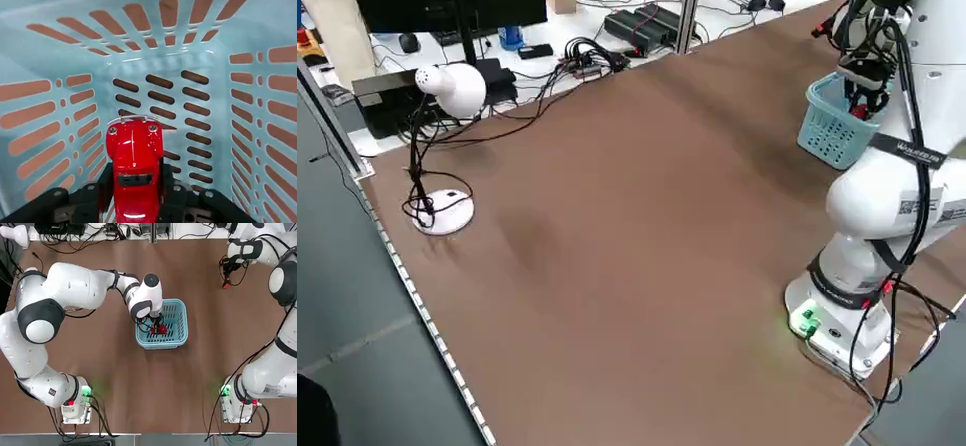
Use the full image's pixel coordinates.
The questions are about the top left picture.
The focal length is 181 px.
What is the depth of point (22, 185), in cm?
12.8
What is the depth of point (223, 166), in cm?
26.3
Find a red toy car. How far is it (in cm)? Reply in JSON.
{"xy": [135, 153], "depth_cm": 13.0}
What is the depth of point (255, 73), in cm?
15.8
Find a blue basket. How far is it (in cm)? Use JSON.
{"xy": [199, 69], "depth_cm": 23.3}
